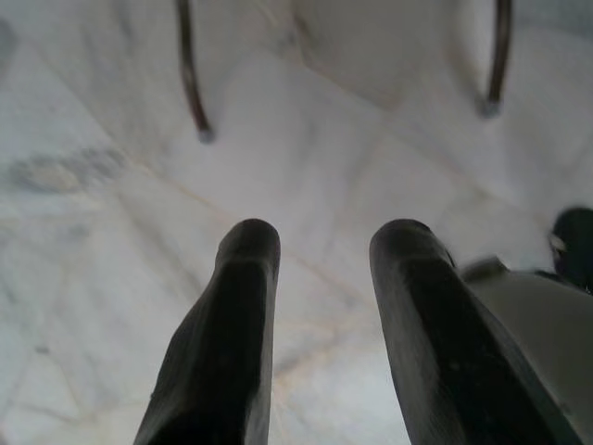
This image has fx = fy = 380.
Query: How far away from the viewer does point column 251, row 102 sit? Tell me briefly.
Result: I'd estimate 61.1 cm.
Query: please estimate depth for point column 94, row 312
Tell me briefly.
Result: Its depth is about 69.0 cm.
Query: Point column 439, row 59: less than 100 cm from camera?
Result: yes
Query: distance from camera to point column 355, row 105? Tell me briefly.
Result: Around 57.8 cm.
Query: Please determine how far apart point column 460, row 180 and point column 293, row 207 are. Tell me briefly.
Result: 25.3 cm or so.
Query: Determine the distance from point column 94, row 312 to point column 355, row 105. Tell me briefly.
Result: I'd say 58.5 cm.
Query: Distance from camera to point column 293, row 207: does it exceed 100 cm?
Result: no
